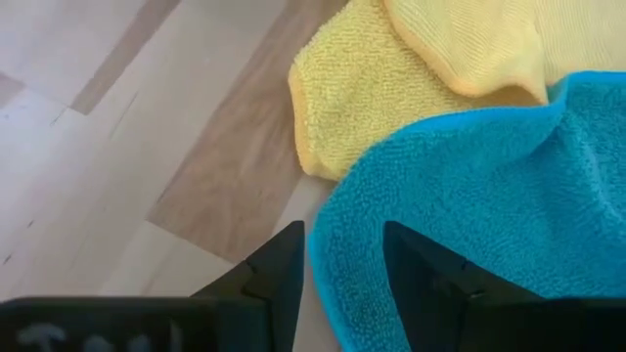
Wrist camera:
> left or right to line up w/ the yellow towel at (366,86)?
My answer: right.
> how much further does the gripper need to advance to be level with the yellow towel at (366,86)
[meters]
Still 0.05 m.
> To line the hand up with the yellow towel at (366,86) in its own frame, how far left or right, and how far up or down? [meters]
Move 0.01 m right and 0.04 m up.
